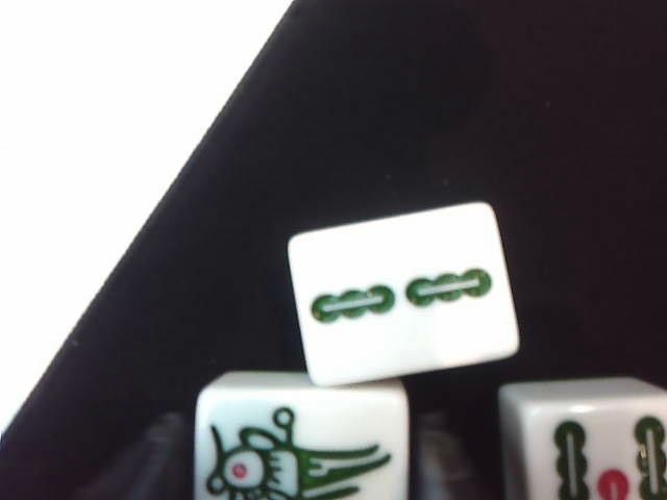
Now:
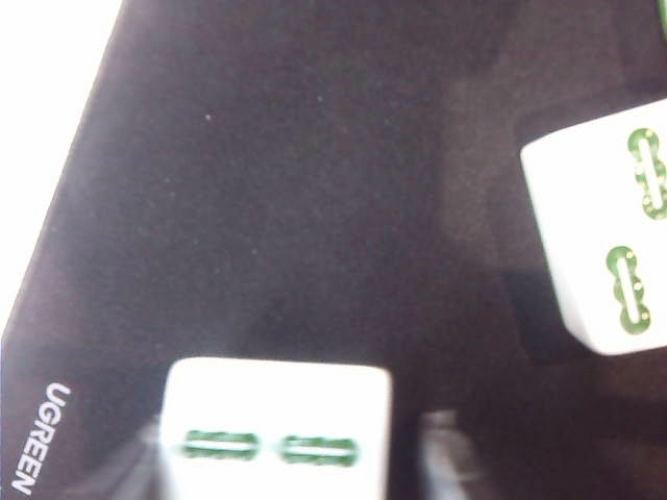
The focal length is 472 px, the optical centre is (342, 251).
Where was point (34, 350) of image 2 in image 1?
out of view
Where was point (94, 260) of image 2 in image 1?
out of view
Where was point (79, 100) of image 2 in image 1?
out of view
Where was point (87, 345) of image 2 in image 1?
out of view
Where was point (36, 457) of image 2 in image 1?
out of view
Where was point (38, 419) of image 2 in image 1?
out of view
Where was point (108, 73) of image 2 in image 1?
out of view
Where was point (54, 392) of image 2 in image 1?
out of view
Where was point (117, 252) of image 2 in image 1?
out of view
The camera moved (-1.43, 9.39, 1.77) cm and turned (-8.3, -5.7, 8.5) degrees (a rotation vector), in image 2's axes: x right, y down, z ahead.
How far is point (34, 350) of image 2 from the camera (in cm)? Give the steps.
Same point in image 1: out of view, so can't triangulate
Estimated depth ≈ 13.1 cm
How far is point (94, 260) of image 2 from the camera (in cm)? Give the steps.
Same point in image 1: out of view, so can't triangulate
Estimated depth ≈ 12.6 cm
